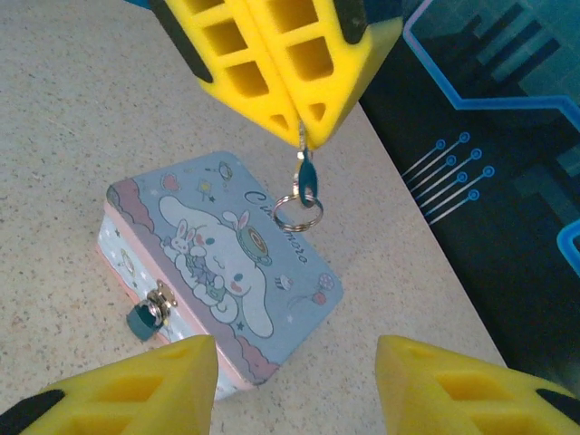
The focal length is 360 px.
What's the distance between the gripper's fingertips and the pale lilac cartoon-printed rectangular tin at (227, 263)?
A) 0.343 m
B) 0.180 m
-> B) 0.180 m
Is the silvery clasp sitting left or right of the fingertips?
A) right
B) left
-> B) left
What's the move from fingertips to the small dark metal key, per gripper axis?
A) 0.003 m to the right, 0.038 m down, 0.032 m forward
B) 0.003 m to the right, 0.038 m up, 0.032 m forward
-> B) 0.003 m to the right, 0.038 m up, 0.032 m forward
please estimate depth for the tiny dark blue-black padlock
A) 0.103 m
B) 0.411 m
C) 0.164 m
D) 0.259 m
-> D) 0.259 m
left or right to line up w/ the tiny dark blue-black padlock?
A) right
B) left
-> B) left
Is the silvery clasp still farther away than 0.31 m along the line the tool tip is pointing?
A) Yes
B) No
-> B) No
